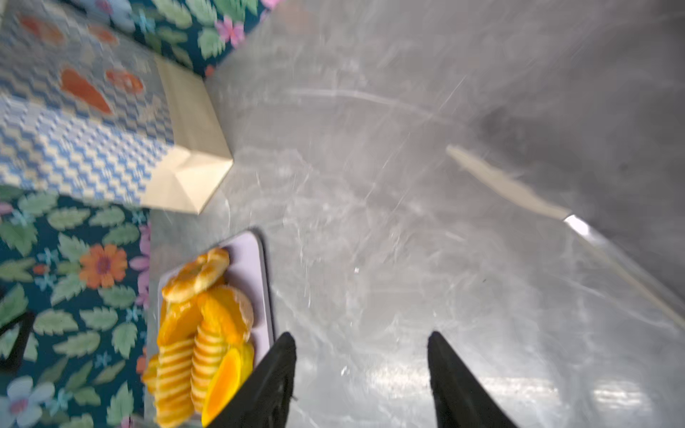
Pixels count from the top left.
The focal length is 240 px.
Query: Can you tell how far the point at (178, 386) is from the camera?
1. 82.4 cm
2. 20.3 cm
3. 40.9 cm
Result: 3. 40.9 cm
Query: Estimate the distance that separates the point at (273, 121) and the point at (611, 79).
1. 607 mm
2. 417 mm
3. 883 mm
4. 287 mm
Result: 2. 417 mm
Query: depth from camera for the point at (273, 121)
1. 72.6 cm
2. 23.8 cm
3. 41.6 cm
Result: 3. 41.6 cm
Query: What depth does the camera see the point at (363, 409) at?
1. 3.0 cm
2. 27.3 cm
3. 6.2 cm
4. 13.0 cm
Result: 2. 27.3 cm
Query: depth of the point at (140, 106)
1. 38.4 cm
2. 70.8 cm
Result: 1. 38.4 cm
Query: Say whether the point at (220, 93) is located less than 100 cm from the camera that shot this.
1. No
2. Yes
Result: 2. Yes
